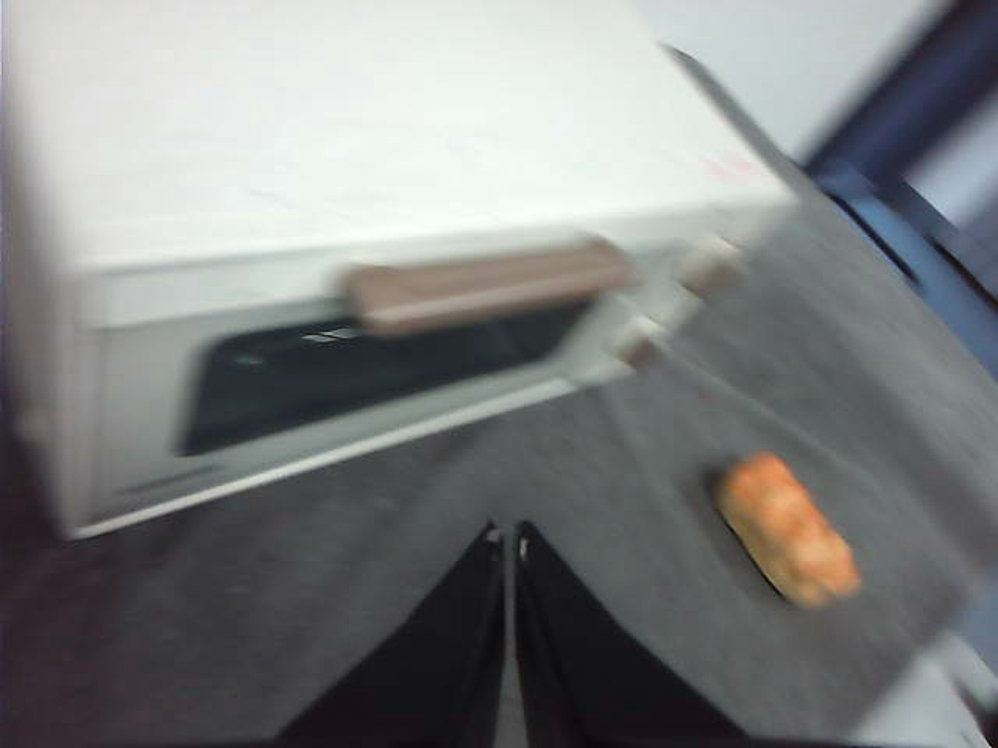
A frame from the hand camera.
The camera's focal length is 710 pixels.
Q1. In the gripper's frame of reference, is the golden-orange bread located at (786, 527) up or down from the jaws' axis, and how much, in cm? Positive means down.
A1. 19.5

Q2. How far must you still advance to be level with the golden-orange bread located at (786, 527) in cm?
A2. 31.1

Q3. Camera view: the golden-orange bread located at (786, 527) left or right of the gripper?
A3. right

